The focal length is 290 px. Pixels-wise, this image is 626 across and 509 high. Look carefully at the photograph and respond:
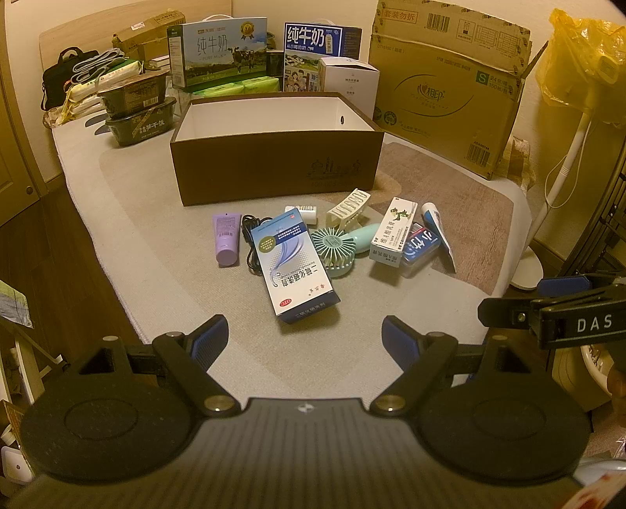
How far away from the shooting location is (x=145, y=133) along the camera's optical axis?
658mm

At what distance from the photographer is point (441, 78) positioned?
21.91 inches

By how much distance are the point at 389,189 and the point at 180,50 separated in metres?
0.640

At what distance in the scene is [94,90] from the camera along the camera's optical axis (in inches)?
33.50

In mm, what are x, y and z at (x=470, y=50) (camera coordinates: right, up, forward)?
(372, 446, 469)

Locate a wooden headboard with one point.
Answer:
(98, 27)

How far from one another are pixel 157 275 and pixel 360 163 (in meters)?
0.368

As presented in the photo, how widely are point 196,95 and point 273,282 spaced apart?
62.3 cm

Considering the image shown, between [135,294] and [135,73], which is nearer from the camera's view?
[135,294]

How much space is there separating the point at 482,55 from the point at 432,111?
20.5 cm

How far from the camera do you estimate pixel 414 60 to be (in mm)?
577

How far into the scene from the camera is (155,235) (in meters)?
0.413

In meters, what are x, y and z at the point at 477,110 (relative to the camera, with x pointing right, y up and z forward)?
(0.402, 0.321, 0.540)

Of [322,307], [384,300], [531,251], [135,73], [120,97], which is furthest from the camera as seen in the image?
[531,251]

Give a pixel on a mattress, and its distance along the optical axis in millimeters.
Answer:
(129, 219), 438 millimeters

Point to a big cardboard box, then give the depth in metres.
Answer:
[446, 82], 0.553 metres

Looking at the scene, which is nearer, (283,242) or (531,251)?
(283,242)

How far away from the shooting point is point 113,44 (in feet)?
3.446

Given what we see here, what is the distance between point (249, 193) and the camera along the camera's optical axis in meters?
0.476

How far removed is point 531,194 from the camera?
1032 mm

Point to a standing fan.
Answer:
(563,168)
